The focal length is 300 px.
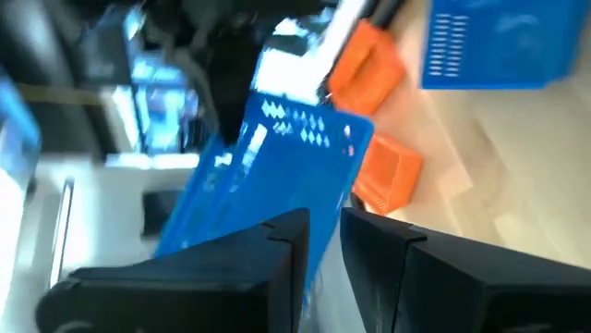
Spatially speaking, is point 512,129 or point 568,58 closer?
point 568,58

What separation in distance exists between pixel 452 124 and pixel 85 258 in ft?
11.30

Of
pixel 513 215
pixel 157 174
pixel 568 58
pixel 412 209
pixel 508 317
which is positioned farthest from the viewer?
pixel 157 174

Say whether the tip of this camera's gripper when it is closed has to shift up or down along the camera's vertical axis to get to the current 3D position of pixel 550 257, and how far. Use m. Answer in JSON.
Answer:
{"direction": "down", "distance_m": 0.074}

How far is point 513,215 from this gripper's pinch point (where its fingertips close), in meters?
0.35

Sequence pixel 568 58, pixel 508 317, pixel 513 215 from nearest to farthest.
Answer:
pixel 508 317 < pixel 568 58 < pixel 513 215

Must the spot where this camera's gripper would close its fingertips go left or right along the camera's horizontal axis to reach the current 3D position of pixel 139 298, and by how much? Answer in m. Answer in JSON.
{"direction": "left", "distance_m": 0.029}

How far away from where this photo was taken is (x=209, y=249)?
2.26 inches

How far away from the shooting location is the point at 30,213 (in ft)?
8.76

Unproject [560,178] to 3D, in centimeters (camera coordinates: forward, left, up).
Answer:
(30.6, -27.2, -0.9)

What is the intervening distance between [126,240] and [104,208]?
38.4 centimetres

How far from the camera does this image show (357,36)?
567 mm

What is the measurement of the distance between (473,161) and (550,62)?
0.14 meters

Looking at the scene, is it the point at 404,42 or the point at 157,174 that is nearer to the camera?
the point at 404,42

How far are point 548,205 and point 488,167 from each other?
0.08 m

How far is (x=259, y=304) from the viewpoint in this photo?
0.117 feet

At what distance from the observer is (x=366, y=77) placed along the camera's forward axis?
1.968 feet

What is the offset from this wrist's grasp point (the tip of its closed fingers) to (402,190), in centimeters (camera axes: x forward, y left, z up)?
(38.8, -16.3, -1.4)

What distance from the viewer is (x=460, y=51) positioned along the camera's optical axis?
0.39 meters

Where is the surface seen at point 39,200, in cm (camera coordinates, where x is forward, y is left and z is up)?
(270.3, 236.7, -27.2)

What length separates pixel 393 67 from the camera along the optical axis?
1.745ft

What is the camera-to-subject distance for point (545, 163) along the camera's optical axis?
31.9 centimetres

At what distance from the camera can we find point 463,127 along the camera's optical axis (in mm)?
420

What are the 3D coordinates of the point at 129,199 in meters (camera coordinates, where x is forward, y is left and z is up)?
(3.082, 1.746, -0.299)

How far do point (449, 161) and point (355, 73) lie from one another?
281 mm

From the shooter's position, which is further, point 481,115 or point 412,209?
point 412,209

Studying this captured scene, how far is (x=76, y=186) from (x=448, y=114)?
11.188ft
